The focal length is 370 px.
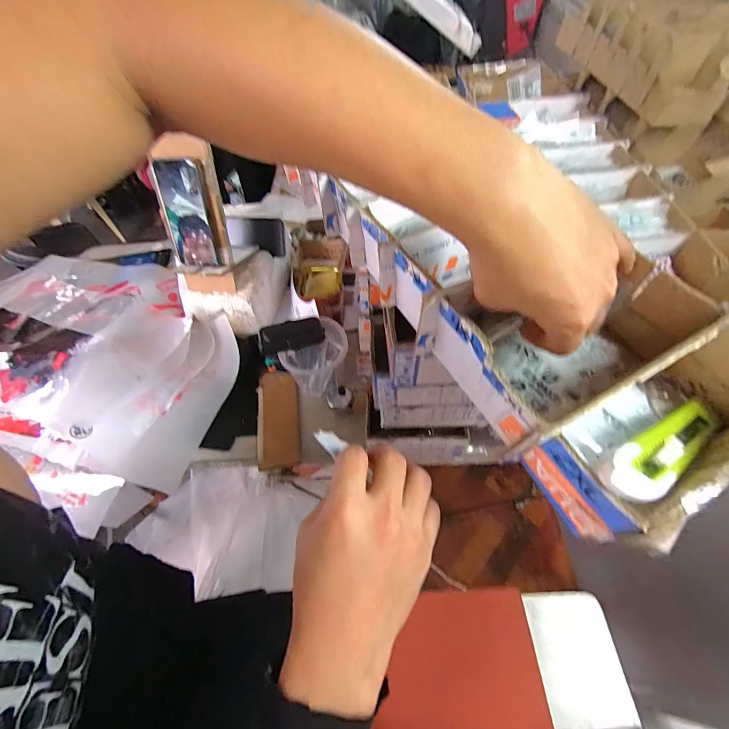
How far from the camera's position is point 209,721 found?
1.144ft

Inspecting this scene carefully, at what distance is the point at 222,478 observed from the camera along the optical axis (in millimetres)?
1362

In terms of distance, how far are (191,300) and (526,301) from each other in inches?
25.72

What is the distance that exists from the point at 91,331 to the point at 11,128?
26.00 inches

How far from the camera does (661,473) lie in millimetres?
204

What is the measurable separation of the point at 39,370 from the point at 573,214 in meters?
0.83

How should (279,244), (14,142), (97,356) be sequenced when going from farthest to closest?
(279,244) → (97,356) → (14,142)

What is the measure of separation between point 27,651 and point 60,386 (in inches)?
18.82

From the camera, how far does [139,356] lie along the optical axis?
66.0 centimetres

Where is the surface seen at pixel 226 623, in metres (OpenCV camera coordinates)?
(-0.153, 0.286, 0.408)

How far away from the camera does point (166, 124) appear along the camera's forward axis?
208 mm

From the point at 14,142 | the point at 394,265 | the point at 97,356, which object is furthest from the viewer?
the point at 97,356

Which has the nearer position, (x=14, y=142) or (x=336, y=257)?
(x=14, y=142)

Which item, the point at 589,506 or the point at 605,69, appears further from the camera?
the point at 605,69

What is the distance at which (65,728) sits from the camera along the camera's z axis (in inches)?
11.67

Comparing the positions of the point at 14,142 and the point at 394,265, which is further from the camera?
the point at 394,265

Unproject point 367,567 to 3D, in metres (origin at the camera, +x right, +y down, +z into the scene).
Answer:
(0.002, 0.114, 0.209)

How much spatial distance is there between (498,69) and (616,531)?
2.776 feet

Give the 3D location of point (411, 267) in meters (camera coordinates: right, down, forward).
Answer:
(0.036, -0.076, 0.294)

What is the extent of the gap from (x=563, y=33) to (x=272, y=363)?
0.78 m

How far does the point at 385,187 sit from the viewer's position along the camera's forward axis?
0.20m

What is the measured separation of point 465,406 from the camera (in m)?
0.48

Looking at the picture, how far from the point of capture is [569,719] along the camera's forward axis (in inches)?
13.57
